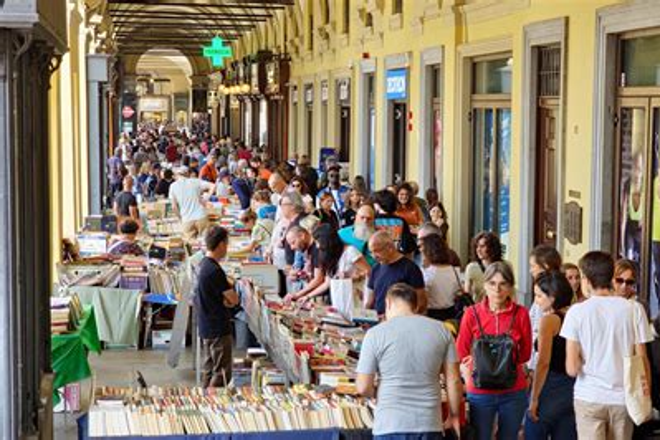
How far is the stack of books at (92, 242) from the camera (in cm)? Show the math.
Endpoints: (76, 243), (108, 243)
True span ≈ 32.4 cm
Span in the image = 108 − 76 = 32 px
Focal length ≈ 1270 px
Depth = focal length × true span / span in the image = 1270 × 32.4 / 32 = 1285.9 cm
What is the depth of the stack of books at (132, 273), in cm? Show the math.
Endpoints: (133, 255), (133, 289)
True span ≈ 30.9 cm
Span in the image = 289 − 255 = 34 px
Depth = focal length × true span / span in the image = 1270 × 30.9 / 34 = 1154.2 cm
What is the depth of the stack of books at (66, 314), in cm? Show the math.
Endpoints: (66, 295), (66, 332)
True span ≈ 25.8 cm
Span in the image = 332 − 295 = 37 px
Depth = focal length × true span / span in the image = 1270 × 25.8 / 37 = 885.6 cm
